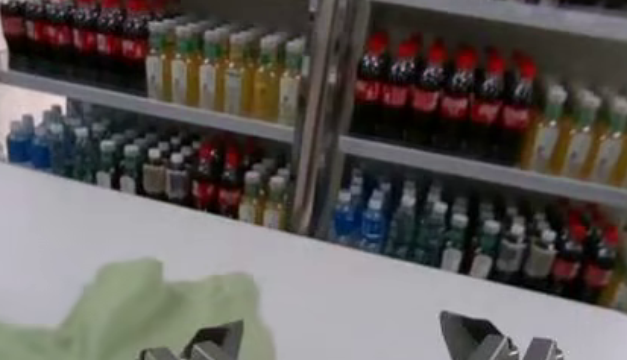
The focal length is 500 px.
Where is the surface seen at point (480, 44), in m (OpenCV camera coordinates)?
(0.467, -0.375, 1.417)

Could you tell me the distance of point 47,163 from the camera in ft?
4.899

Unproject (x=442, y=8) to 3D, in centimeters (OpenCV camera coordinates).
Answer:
(28.8, -37.9, 113.9)

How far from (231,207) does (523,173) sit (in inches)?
29.68

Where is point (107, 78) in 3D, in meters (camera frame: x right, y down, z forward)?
(-0.550, -0.269, 1.388)

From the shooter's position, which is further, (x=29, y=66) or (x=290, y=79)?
(x=29, y=66)

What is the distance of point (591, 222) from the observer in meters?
1.247

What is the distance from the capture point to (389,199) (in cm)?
136.9

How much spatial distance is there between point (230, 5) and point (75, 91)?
20.14 inches

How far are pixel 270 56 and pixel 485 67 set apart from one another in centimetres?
51.9

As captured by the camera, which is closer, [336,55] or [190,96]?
[336,55]

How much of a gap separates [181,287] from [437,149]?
90.2 centimetres

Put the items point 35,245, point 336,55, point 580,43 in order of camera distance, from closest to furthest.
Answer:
point 35,245
point 336,55
point 580,43

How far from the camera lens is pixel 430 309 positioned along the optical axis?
468 millimetres

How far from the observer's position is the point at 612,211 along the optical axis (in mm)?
1334

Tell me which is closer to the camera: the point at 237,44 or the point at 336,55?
the point at 336,55

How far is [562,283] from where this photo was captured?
123.3cm

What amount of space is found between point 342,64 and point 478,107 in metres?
0.333

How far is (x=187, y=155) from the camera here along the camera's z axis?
56.48 inches

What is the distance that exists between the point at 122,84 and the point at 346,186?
0.668m

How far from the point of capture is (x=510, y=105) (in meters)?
1.161

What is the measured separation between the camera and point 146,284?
0.445m

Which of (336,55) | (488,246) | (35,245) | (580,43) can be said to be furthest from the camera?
(580,43)
